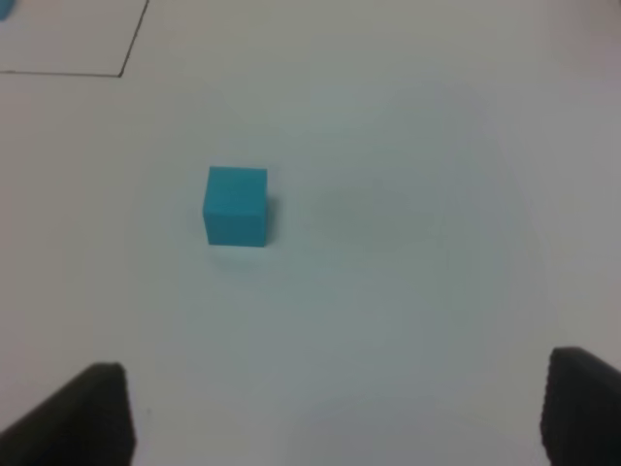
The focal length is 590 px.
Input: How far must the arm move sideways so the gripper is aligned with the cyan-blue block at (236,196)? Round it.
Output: left: 5 cm
